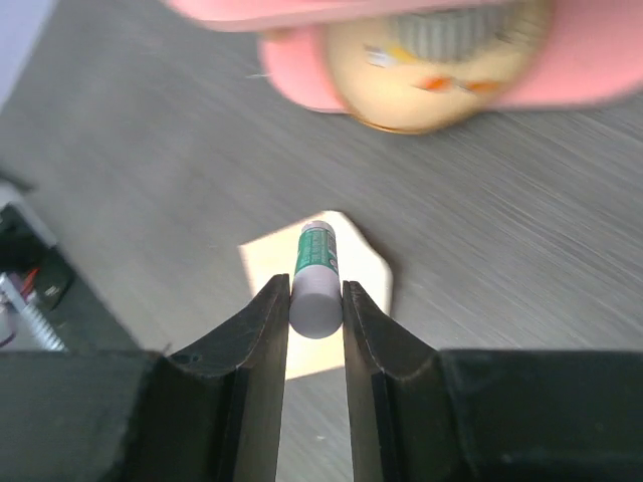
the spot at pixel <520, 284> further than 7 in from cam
Yes
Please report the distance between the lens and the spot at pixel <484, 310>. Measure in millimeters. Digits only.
365
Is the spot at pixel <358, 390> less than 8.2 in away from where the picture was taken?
Yes
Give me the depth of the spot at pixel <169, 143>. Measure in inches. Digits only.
20.4
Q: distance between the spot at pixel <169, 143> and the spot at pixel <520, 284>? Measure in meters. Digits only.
0.449
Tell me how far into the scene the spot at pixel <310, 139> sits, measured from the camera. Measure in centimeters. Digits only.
44.2
